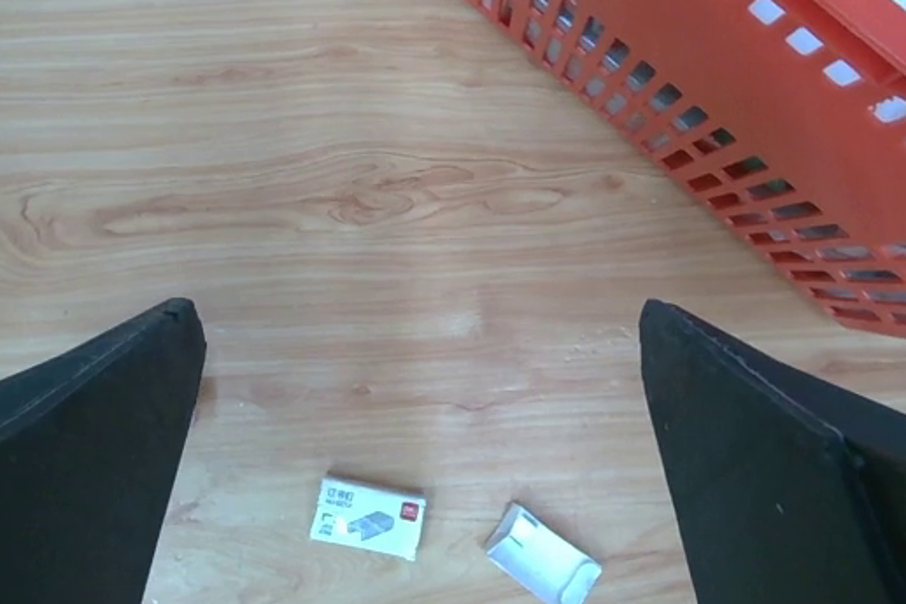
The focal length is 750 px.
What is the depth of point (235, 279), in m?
0.411
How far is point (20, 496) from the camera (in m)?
0.083
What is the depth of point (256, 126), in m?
0.425
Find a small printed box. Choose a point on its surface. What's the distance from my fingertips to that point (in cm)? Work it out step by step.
Where the fingertips would meet: at (393, 323), depth: about 14.9 cm
Small printed box: at (372, 517), depth: about 37.5 cm
Ahead = object depth - fingertip depth = 37.5 - 14.9 = 22.6 cm
Right of the fingertips: about -2.0 cm
Down from the fingertips: about 12.5 cm
Straight-line distance = sqrt(ahead^2 + right^2 + down^2) = sqrt(22.6^2 + (-2.0)^2 + 12.5^2) = 25.9 cm
